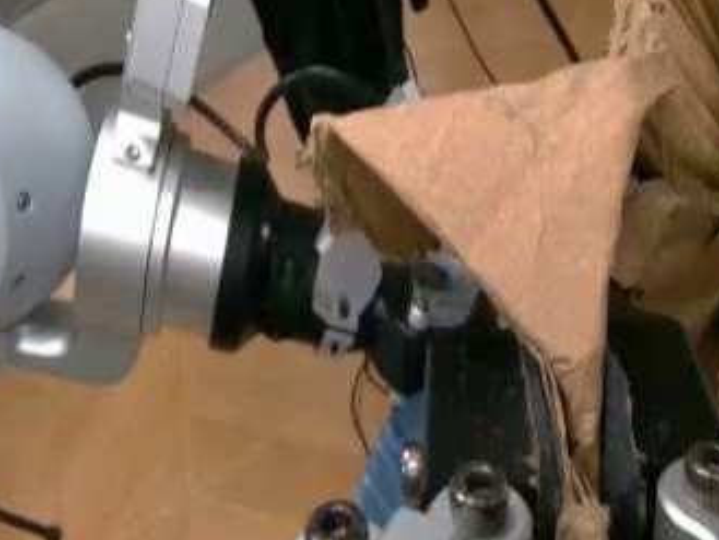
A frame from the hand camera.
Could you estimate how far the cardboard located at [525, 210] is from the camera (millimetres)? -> 113 millimetres
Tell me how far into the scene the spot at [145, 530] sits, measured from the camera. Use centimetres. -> 153.1 centimetres
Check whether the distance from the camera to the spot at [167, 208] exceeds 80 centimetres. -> no
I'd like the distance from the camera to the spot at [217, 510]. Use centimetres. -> 147.7 centimetres
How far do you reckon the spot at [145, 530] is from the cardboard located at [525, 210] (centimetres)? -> 154.9 centimetres
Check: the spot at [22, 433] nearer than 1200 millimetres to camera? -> no
